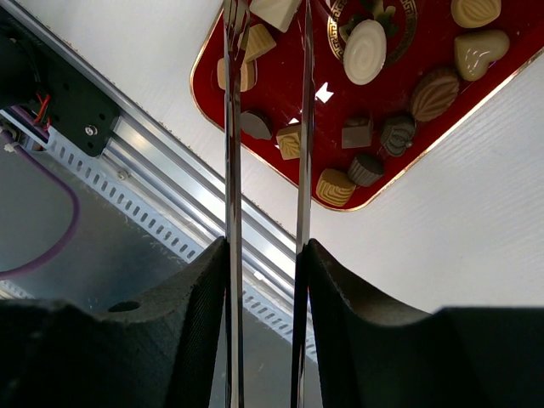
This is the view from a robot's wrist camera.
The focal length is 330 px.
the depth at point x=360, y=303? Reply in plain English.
7.7cm, roughly.

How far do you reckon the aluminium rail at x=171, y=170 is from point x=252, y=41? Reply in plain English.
Around 15.5cm, point to point.

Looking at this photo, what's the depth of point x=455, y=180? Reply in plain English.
I'd say 24.9cm.

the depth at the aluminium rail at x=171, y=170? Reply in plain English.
The depth is 32.5cm.

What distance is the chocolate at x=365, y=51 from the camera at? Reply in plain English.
Estimated at 20.7cm.

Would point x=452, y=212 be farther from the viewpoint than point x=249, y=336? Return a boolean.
false

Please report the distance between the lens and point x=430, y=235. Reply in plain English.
The depth is 28.0cm.

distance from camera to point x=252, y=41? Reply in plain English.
22.1cm, roughly.

